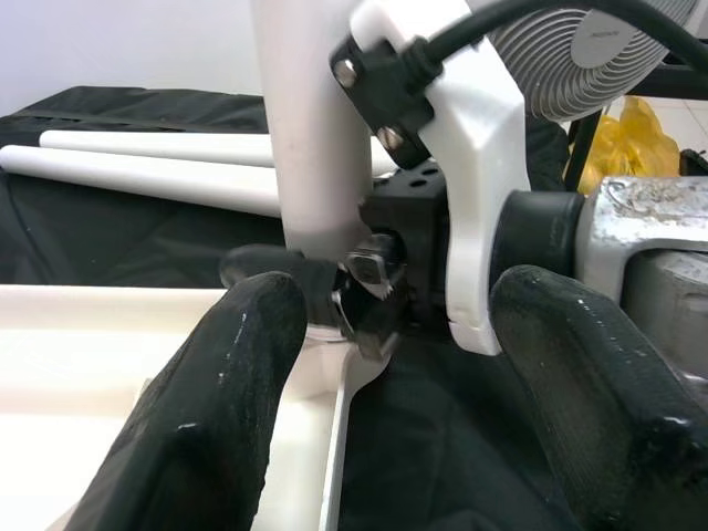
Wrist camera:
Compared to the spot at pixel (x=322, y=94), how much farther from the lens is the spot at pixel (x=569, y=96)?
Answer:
Seen from the camera, the spot at pixel (x=569, y=96) lies further off than the spot at pixel (x=322, y=94) by about 0.333 m.
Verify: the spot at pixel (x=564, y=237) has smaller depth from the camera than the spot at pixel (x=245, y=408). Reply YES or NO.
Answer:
NO
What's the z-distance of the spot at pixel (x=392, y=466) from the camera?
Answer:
The camera sees the spot at pixel (x=392, y=466) at a depth of 0.168 m.
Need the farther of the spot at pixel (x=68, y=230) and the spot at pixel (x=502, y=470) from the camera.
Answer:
Comparing how far the spot at pixel (x=68, y=230) and the spot at pixel (x=502, y=470) are from the camera, the farther is the spot at pixel (x=68, y=230).
